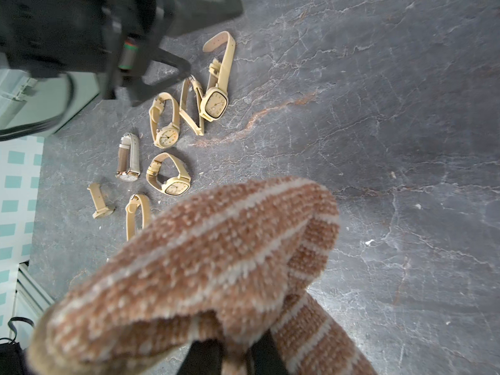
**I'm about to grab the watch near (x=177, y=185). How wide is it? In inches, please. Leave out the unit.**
1.9

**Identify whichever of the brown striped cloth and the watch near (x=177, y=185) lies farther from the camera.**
watch

